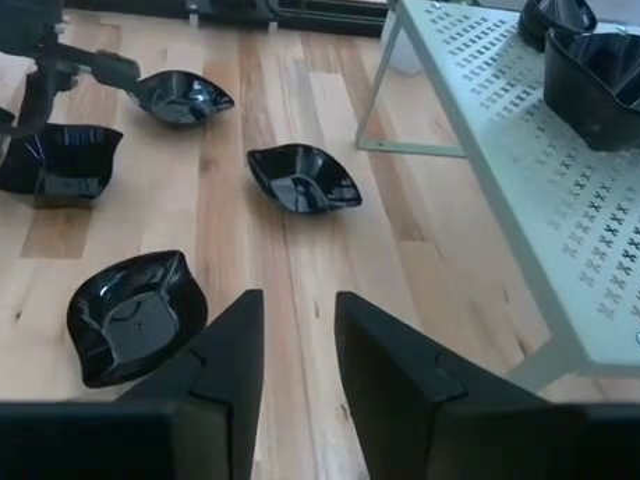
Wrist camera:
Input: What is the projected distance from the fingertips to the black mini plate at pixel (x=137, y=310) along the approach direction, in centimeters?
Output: Around 17.2 centimeters.
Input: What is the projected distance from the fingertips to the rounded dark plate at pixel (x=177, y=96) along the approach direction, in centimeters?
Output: Around 38.6 centimeters.
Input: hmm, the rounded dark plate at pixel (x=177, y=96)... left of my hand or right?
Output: Left.
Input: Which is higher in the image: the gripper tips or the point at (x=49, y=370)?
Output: The gripper tips.
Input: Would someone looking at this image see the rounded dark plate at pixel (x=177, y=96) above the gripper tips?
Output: Yes.
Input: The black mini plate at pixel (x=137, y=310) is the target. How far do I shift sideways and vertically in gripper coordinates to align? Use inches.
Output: Left 3.6 inches; down 4.0 inches.
